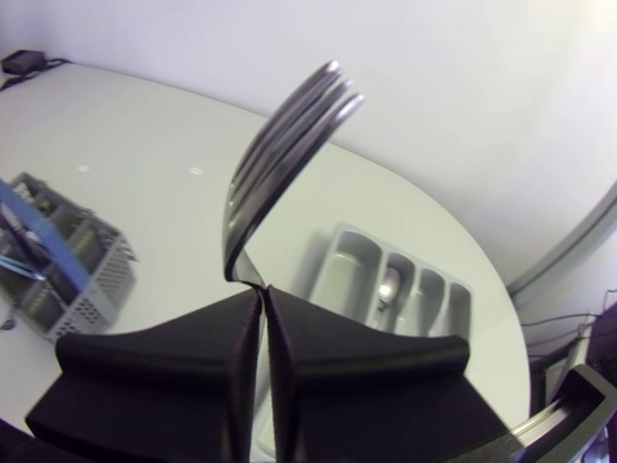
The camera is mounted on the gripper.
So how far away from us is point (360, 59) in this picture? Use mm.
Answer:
540 mm
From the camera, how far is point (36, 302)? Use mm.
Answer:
205 mm
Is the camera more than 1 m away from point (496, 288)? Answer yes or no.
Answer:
No
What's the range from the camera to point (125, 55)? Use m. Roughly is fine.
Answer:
0.62 m
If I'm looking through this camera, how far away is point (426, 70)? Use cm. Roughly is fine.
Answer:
51 cm
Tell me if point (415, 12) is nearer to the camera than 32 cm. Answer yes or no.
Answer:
No
